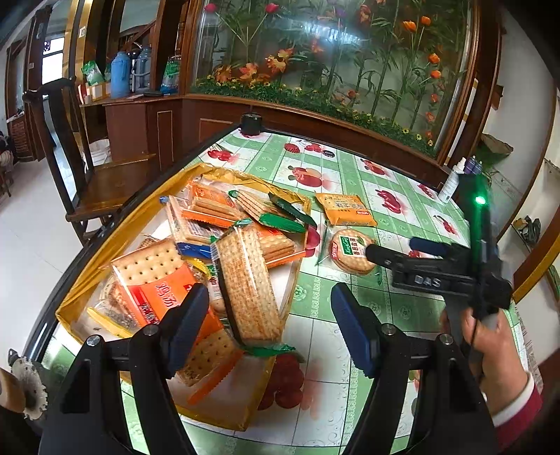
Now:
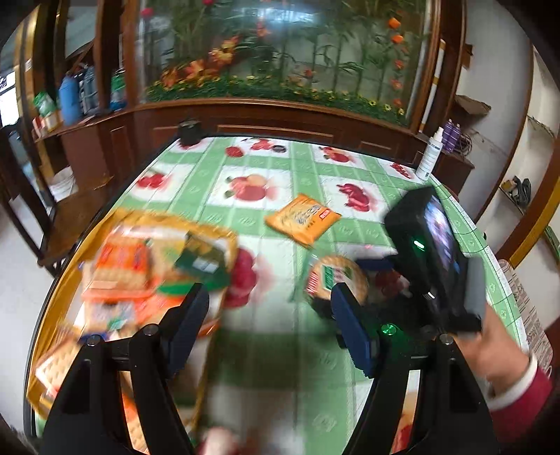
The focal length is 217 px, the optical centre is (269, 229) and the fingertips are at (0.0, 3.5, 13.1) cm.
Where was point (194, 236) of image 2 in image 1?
[276, 195]
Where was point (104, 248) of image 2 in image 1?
[193, 188]
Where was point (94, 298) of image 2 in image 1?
[190, 218]
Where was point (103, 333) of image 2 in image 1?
[202, 246]
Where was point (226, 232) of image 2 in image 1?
[303, 198]
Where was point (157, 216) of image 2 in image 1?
[241, 176]
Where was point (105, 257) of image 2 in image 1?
[197, 192]
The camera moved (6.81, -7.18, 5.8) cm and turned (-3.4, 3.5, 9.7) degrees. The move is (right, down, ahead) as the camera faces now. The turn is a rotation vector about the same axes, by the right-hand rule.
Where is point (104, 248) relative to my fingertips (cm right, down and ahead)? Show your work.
Same point in image 1: (193, 188)
Lens distortion: too large to triangulate
Estimated depth ≈ 19.4 cm
Right of the camera ≈ -18.9 cm
Down from the camera ≈ 2.2 cm
From the fingertips = (right, down, depth) − fingertips = (-18.9, 2.2, 19.4) − (0.0, 3.5, 13.1) = (-18.9, -1.3, 6.3) cm
Between the fingers? no
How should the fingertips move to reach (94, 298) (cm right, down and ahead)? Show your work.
Same point in image 1: (190, 218)
Lens distortion: too large to triangulate
Estimated depth ≈ 13.9 cm
Right of the camera ≈ -15.7 cm
Down from the camera ≈ 6.2 cm
From the fingertips = (right, down, depth) − fingertips = (-15.7, 6.2, 13.9) − (0.0, 3.5, 13.1) = (-15.7, 2.7, 0.8) cm
Between the fingers? no
